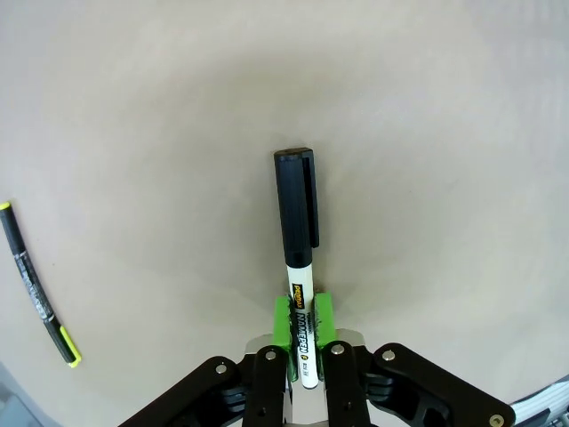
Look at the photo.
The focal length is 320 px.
> How far into the scene is the surface at (296, 34), counting from the camera?
A. 113 millimetres
B. 52 millimetres
A
> Next, the distance between the surface at (149, 257) and the surface at (236, 186).
A. 117 millimetres
B. 62 millimetres
B
> Say the depth of the surface at (236, 186).
A. 343 millimetres
B. 540 millimetres
C. 218 millimetres
D. 139 millimetres
D
> Let me know the depth of the surface at (218, 116).
A. 187 millimetres
B. 128 millimetres
B
